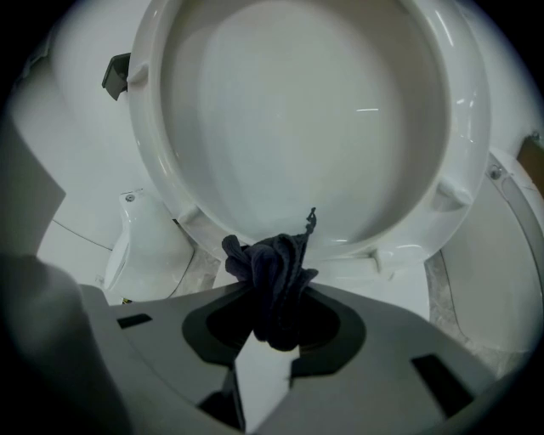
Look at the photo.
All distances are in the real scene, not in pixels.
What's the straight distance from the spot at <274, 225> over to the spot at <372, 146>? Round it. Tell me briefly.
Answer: 15 cm
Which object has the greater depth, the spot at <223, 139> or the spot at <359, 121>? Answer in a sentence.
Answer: The spot at <223, 139> is the farther one.
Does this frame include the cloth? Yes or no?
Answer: Yes
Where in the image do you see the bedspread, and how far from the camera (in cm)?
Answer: I can't find the bedspread in this picture.
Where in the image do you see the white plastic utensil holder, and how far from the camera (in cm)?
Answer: I can't see the white plastic utensil holder here.
